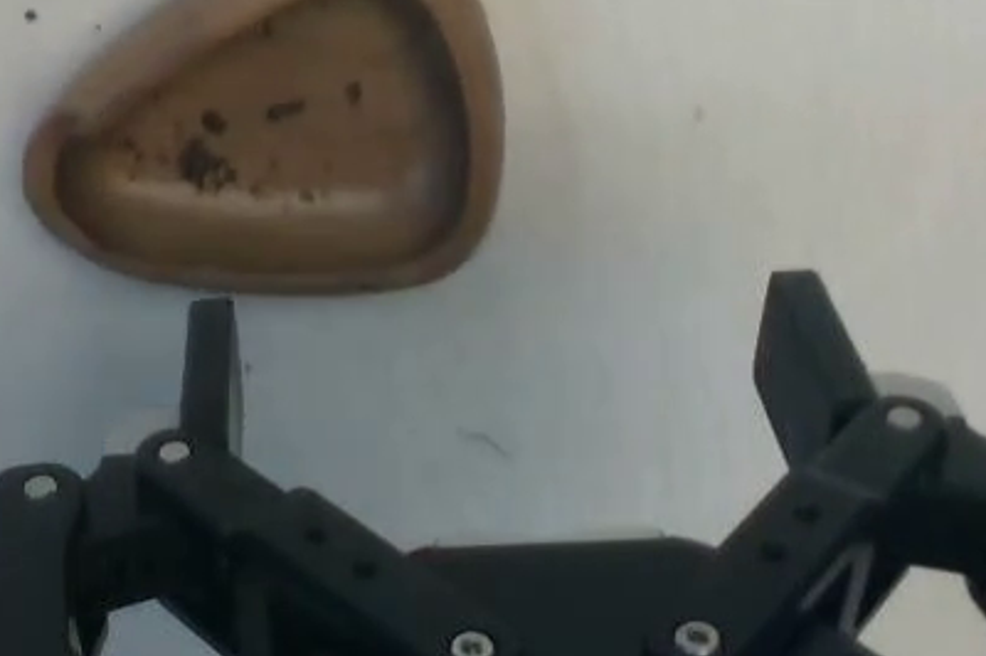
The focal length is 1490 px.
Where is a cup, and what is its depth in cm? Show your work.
Position in the image: (277, 136)
Endpoints: (55, 101), (501, 101)
Span in pixels = 501 − 55 = 446 px
True span ≈ 8.9 cm
Depth = focal length × true span ÷ span in pixels = 1490 × 8.9 ÷ 446 = 29.7 cm
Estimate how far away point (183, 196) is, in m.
0.313
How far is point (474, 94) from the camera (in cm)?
30.0
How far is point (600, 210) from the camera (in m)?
0.333
